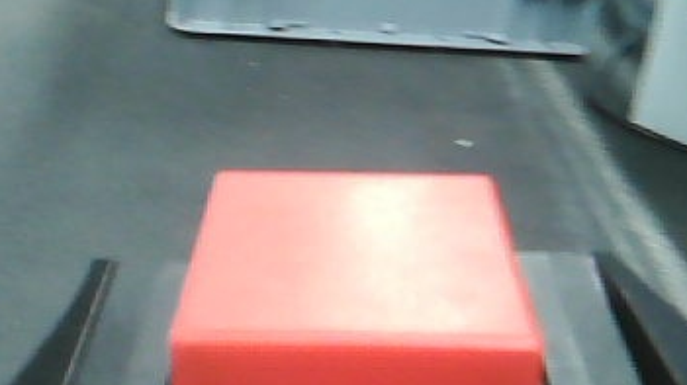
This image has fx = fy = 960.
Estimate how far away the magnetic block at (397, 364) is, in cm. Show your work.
Actual span ≈ 3.4 cm
Opposite edges: (171, 364), (543, 364)
Span in pixels = 543 - 171 = 372 px
Depth = focal length × actual span / span in pixels = 960 × 3.4 / 372 = 8.8 cm
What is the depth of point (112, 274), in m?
0.105
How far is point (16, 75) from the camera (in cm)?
75.4
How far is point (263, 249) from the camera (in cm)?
10.0
